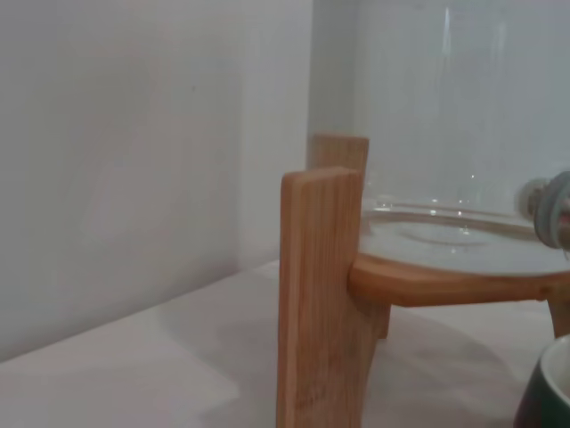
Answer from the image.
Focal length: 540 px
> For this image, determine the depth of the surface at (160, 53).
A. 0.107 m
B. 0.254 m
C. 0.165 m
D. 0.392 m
D
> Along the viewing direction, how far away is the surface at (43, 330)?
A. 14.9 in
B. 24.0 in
A
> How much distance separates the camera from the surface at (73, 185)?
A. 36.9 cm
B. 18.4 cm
A
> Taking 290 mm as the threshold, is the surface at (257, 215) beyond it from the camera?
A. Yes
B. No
A
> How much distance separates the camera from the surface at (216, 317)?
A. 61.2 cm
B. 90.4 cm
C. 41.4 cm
C
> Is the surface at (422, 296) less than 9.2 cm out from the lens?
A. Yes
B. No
B
